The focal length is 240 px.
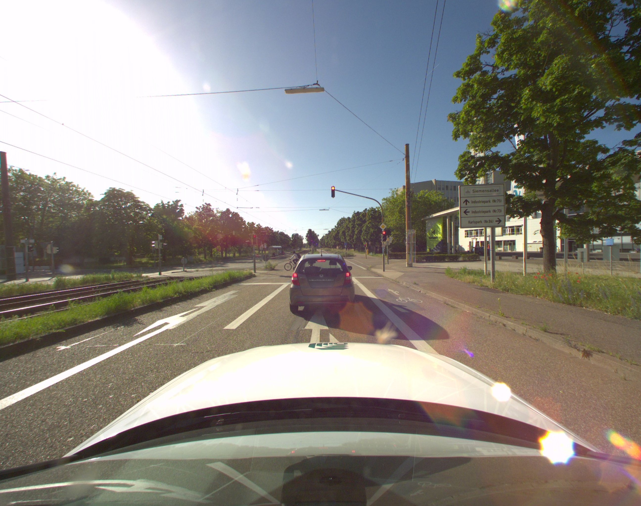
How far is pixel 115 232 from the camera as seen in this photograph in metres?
36.3

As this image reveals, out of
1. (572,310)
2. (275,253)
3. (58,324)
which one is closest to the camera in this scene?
(58,324)

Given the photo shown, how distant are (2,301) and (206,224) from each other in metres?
49.6

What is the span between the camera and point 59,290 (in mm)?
11442

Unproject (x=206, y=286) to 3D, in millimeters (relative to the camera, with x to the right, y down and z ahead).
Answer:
(-4930, 1434, 9992)

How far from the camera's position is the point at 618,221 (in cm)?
935

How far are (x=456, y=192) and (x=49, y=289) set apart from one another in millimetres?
18945

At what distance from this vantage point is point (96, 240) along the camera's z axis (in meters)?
34.5

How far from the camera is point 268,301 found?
24.6 feet

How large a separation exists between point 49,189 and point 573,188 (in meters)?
66.4

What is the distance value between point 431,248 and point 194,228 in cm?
4870

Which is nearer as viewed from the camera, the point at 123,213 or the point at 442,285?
the point at 442,285

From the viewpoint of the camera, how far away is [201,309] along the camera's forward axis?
659 cm

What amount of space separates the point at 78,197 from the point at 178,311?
194 ft

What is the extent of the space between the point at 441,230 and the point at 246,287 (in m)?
46.3

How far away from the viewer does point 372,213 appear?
54311mm

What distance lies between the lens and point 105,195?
37954 mm

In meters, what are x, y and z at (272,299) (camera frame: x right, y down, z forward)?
(-1.73, 1.56, 7.85)

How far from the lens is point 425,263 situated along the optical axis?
1120 inches

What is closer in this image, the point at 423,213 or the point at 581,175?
the point at 581,175

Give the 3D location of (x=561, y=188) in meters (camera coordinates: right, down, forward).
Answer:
(9.77, -2.57, 9.89)

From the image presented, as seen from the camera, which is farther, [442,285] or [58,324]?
[442,285]

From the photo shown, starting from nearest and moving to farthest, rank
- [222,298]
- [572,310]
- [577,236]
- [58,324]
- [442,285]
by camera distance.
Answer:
[58,324] < [572,310] < [222,298] < [442,285] < [577,236]
